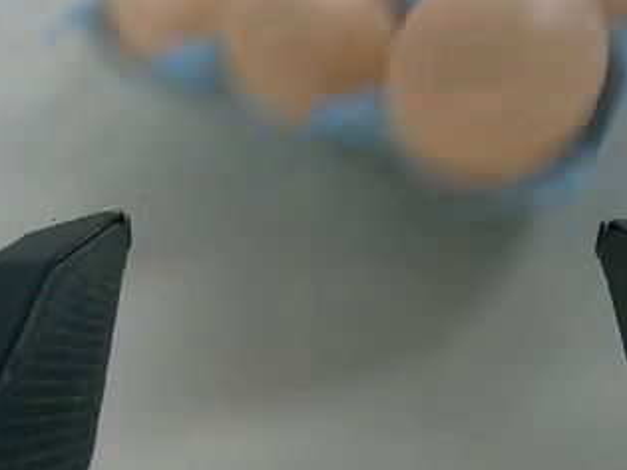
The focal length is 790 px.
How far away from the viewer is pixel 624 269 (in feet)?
0.32

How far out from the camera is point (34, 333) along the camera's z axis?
68 millimetres

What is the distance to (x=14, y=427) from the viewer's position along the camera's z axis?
0.07 meters

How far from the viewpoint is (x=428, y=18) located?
5.99 inches

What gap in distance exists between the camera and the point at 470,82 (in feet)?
0.48

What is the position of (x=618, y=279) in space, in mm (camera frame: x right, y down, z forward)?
(39, 6, 100)

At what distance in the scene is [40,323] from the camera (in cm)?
7.0

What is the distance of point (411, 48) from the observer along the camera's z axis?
0.15 m

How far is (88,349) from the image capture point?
0.09 m

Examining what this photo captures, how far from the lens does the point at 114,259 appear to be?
0.10 meters

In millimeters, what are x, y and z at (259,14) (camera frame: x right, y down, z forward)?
(-12, -48, 169)
